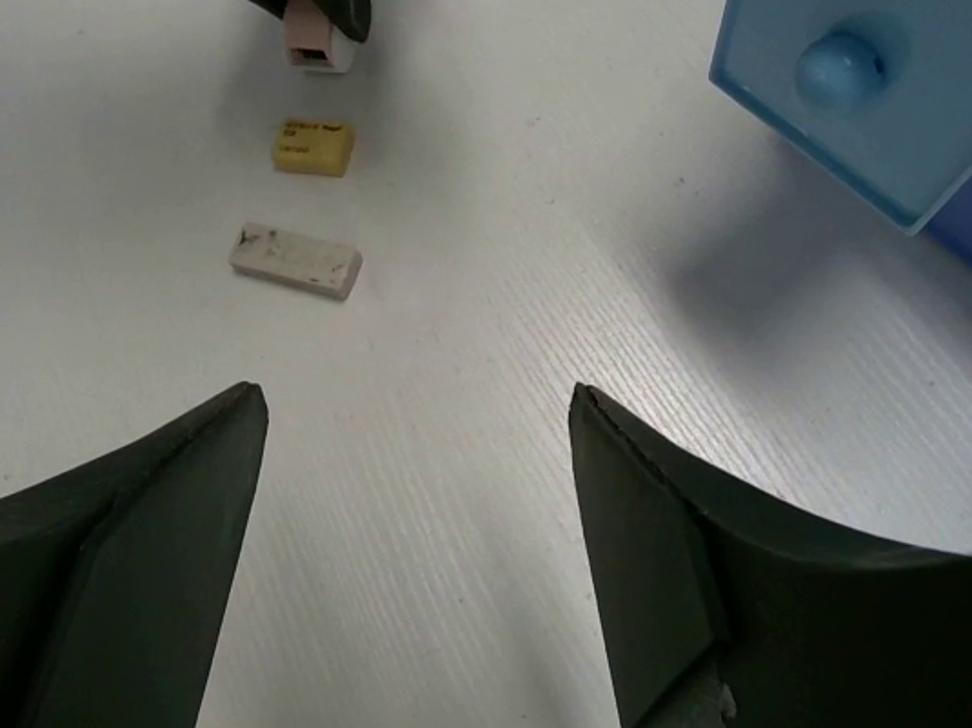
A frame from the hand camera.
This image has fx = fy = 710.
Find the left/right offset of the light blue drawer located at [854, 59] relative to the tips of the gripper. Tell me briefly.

9.9 cm right.

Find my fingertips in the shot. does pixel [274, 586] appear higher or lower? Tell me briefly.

In the shot, pixel [274, 586] appears lower than the fingertips.

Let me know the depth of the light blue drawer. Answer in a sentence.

Its depth is about 16.0 cm.

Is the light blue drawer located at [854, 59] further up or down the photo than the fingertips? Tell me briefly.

In the photo, the light blue drawer located at [854, 59] appears further up.

